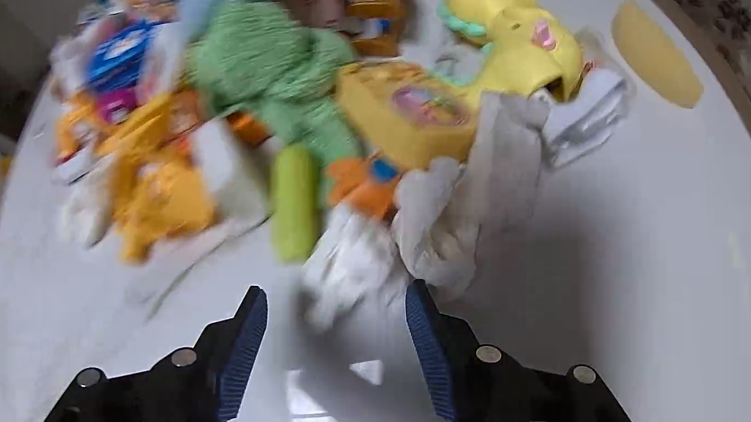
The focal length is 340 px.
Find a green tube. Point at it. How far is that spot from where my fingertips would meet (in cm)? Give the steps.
Where the fingertips would meet: pixel (339, 302), depth ~ 12.9 cm
Green tube: pixel (293, 206), depth ~ 14.3 cm
Forward = object depth - fingertip depth = 14.3 - 12.9 = 1.4 cm
Right of the fingertips ~ -1.9 cm
Down from the fingertips ~ -3.8 cm
Total distance = sqrt(forward**2 + right**2 + down**2) = sqrt(1.4**2 + (-1.9)**2 + (-3.8)**2) = 4.5 cm
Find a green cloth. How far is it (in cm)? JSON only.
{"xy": [277, 75], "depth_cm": 13.6}
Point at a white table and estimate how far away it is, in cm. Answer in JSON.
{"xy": [112, 322], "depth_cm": 17.0}
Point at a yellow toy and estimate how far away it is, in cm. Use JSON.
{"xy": [508, 47], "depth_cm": 12.1}
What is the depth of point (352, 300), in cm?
13.3
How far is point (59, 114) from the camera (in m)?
0.318
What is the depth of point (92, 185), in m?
0.190
